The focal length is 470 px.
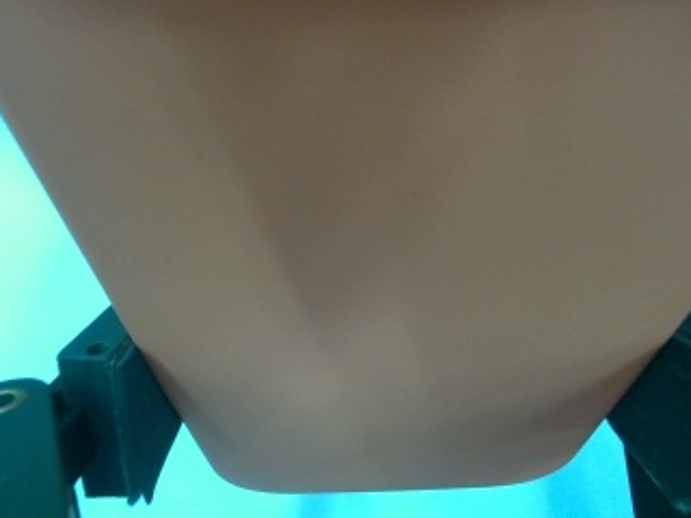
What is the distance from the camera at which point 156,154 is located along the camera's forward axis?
0.148 feet

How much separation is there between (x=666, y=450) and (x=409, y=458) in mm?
41

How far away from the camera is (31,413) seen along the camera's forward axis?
61mm

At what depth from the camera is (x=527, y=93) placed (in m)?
0.041

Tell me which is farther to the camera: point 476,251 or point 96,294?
point 96,294

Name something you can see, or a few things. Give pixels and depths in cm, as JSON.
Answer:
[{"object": "case", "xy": [363, 216], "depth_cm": 5.1}]

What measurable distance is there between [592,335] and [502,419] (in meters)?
0.024

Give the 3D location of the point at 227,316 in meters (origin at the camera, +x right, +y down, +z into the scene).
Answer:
(-0.016, 0.008, 0.062)

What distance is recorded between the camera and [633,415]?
0.076 meters

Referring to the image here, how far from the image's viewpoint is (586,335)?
6.5 centimetres

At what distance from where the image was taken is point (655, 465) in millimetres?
72

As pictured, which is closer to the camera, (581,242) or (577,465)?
(581,242)

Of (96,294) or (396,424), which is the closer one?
(396,424)

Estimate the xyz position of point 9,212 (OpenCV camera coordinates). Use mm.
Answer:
(-164, -23, 223)

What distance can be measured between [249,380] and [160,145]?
0.133 feet

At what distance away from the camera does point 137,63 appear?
0.039 m

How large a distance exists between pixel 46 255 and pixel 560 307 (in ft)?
0.729

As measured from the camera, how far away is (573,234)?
0.053 metres
